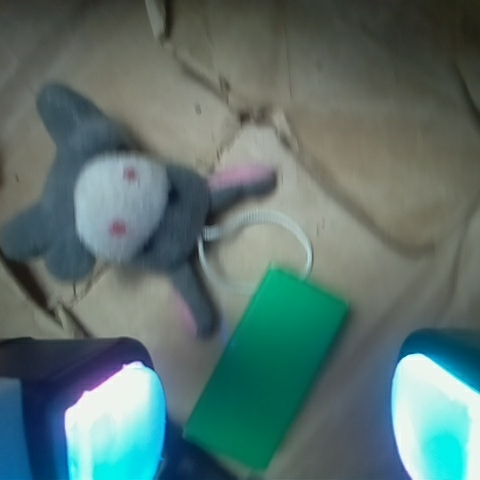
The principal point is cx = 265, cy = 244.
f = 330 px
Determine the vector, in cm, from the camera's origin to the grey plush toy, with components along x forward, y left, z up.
(8.5, 3.9, 1.0)
